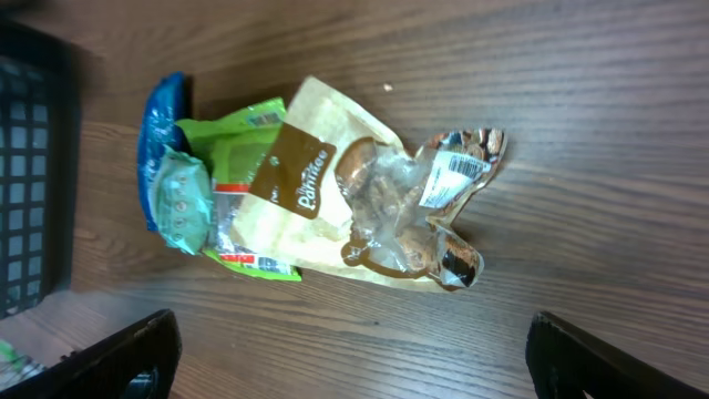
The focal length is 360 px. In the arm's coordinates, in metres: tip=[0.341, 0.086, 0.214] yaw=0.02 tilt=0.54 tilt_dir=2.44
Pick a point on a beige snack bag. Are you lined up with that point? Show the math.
Beige snack bag: pixel (350, 208)
Where the gripper would land: (463, 219)
Offset right in the picture: about -0.085 m
Offset up in the picture: about 0.009 m
Picture right, in the arm's axes = (cos(yaw), sin(yaw)) = (cos(0.02), sin(0.02)) = (1.000, 0.020)
Picture up, in the arm's axes = (-sin(yaw), cos(yaw)) = (-0.020, 1.000)
Move = offset right * picture right + offset up * picture up = -0.085 * (1.000, 0.020) + 0.009 * (-0.020, 1.000) = (-0.085, 0.007) m
New position = tip + move = (0.341, 0.086) + (-0.085, 0.007) = (0.256, 0.093) m
Length of the move = sqrt((-0.085)^2 + 0.007^2) = 0.085 m
Lined up (within 0.02 m)? 0.085 >= 0.02, so no
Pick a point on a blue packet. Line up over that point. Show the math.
Blue packet: pixel (166, 110)
Where the gripper would land: (463, 219)
Offset right in the picture: about -0.317 m
Offset up in the picture: about 0.106 m
Picture right, in the arm's axes = (cos(yaw), sin(yaw)) = (cos(0.02), sin(0.02)) = (1.000, 0.020)
Picture up, in the arm's axes = (-sin(yaw), cos(yaw)) = (-0.020, 1.000)
Move = offset right * picture right + offset up * picture up = -0.317 * (1.000, 0.020) + 0.106 * (-0.020, 1.000) = (-0.319, 0.100) m
New position = tip + move = (0.341, 0.086) + (-0.319, 0.100) = (0.022, 0.186) m
Length of the move = sqrt((-0.319)^2 + 0.100^2) = 0.334 m
Lined up to begin with (within 0.02 m)? 0.334 >= 0.02, so no
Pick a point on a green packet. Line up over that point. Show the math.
Green packet: pixel (233, 140)
Where the gripper would land: (463, 219)
Offset right in the picture: about -0.220 m
Offset up in the picture: about 0.069 m
Picture right, in the arm's axes = (cos(yaw), sin(yaw)) = (cos(0.02), sin(0.02)) = (1.000, 0.020)
Picture up, in the arm's axes = (-sin(yaw), cos(yaw)) = (-0.020, 1.000)
Move = offset right * picture right + offset up * picture up = -0.220 * (1.000, 0.020) + 0.069 * (-0.020, 1.000) = (-0.221, 0.065) m
New position = tip + move = (0.341, 0.086) + (-0.221, 0.065) = (0.120, 0.151) m
Length of the move = sqrt((-0.221)^2 + 0.065^2) = 0.230 m
Lined up to begin with (within 0.02 m)? 0.230 >= 0.02, so no
